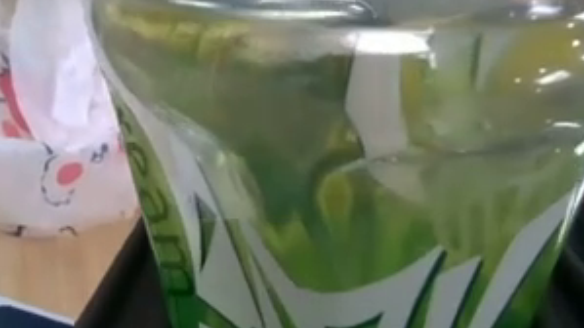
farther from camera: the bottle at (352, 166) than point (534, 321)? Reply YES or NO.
NO
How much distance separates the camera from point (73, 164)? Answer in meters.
0.262 m
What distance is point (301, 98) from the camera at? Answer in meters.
0.067 m
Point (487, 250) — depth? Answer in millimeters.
75 mm
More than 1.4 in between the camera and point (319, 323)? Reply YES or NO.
YES
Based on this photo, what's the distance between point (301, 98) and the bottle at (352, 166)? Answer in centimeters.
0.9 cm
